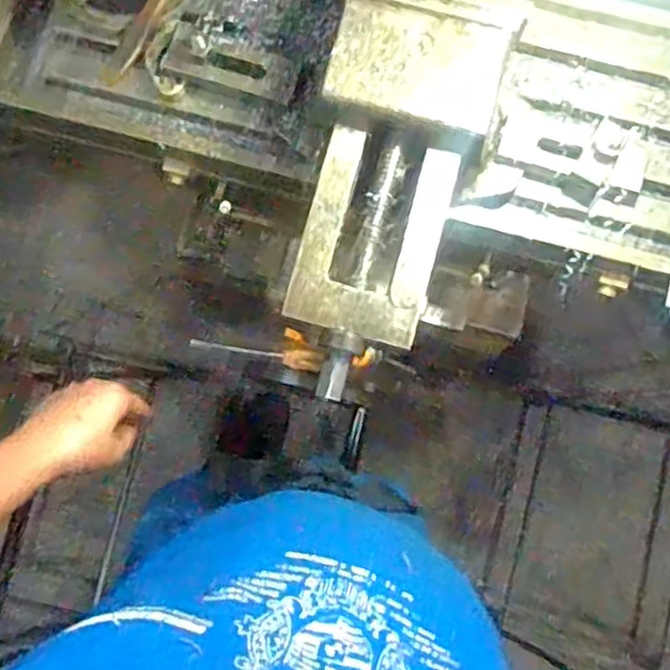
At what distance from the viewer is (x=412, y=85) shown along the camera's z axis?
479 mm

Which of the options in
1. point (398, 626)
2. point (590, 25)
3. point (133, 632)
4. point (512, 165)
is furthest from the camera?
point (590, 25)

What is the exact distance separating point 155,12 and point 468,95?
275 mm

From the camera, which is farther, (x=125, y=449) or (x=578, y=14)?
(x=578, y=14)

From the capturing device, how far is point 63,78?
634 millimetres

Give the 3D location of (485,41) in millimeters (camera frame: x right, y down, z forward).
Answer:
(107, -209, 485)

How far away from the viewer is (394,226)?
51.6cm

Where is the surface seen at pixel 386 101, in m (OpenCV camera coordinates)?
(0.036, -0.163, 0.478)

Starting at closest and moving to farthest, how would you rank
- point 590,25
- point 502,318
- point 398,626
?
point 398,626 → point 590,25 → point 502,318

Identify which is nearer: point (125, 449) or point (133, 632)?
point (133, 632)

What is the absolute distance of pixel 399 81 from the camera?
1.571ft

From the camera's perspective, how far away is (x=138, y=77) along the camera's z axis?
1.941 ft

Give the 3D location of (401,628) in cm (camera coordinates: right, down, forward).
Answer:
(3.2, 14.3, 34.5)

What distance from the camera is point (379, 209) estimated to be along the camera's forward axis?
20.07 inches

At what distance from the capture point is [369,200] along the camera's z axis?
0.510m

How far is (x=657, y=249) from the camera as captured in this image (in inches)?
23.58

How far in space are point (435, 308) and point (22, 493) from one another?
471mm

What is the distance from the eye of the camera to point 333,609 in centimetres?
34.1

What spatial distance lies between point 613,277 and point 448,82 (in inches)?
10.08

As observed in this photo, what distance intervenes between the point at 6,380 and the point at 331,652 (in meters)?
0.710

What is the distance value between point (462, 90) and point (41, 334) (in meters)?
0.667

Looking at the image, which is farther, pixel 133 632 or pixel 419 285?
pixel 419 285

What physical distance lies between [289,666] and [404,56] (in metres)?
0.388
